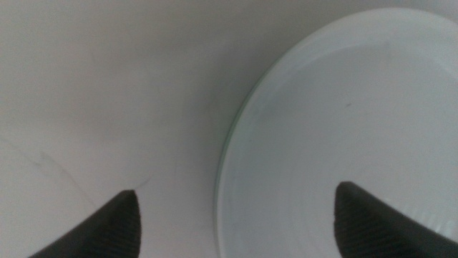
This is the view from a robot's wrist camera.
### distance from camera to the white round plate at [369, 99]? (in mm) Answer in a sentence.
From the lens, the white round plate at [369, 99] is about 183 mm away.

